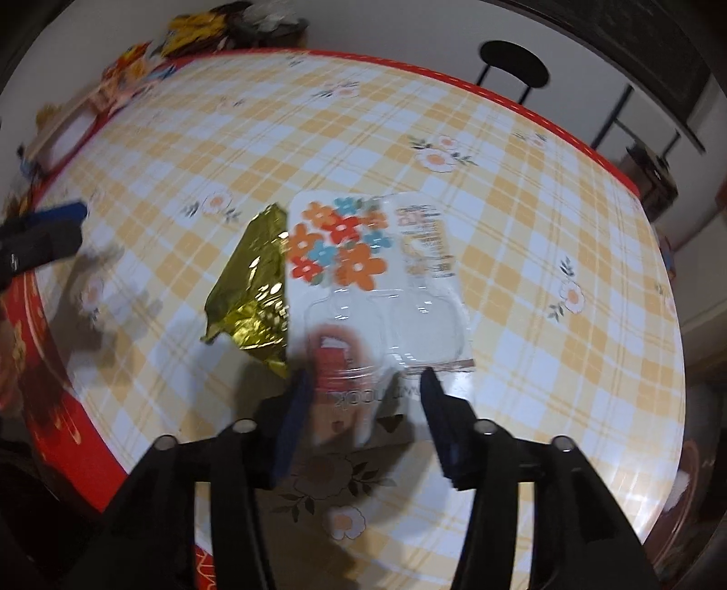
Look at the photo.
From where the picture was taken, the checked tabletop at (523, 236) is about 8.1 inches away.
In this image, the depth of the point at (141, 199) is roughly 8.7 inches.
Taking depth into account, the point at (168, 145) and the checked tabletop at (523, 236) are 16.8 inches apart.
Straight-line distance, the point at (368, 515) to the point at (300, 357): 4.2 inches.
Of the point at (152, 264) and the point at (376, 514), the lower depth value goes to the point at (376, 514).
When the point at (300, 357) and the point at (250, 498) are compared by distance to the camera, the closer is the point at (250, 498).
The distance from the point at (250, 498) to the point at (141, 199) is 12.6 inches.
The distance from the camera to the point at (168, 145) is 10.2 inches.
